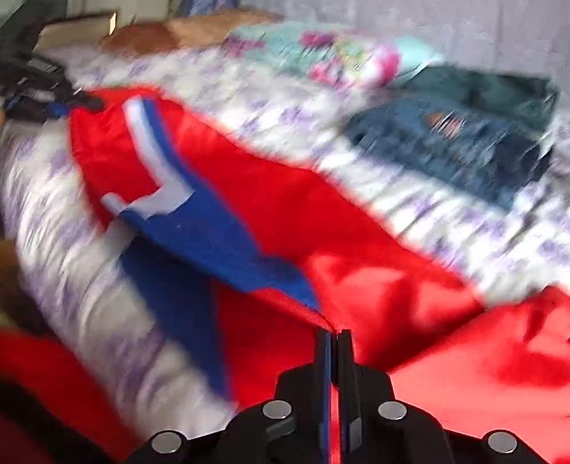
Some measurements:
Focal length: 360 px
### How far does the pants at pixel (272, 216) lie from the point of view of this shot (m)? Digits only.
0.27

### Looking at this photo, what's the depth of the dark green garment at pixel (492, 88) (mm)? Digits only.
483

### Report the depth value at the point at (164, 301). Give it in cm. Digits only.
20

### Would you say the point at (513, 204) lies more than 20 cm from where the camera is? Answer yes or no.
Yes

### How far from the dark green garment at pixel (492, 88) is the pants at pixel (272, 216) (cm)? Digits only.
47

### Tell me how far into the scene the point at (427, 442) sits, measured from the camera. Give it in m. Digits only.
0.06

